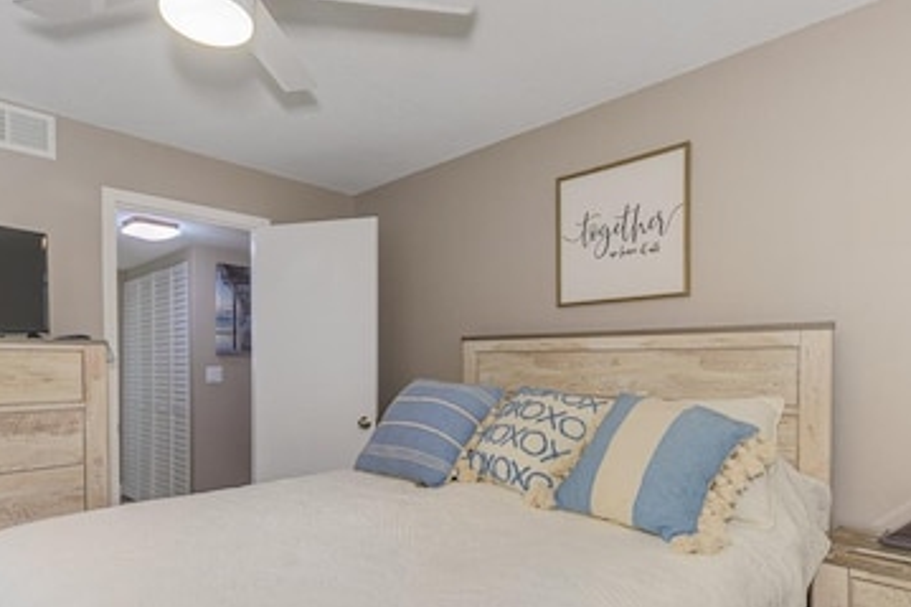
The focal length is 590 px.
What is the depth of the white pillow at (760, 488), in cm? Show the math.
Edges: (754, 395), (754, 525)
Physical size: about 39.1 cm
Apparent size = 525 - 395 = 130 px
Depth = focal length * physical size / apparent size = 590 * 39.1 / 130 = 177.5 cm
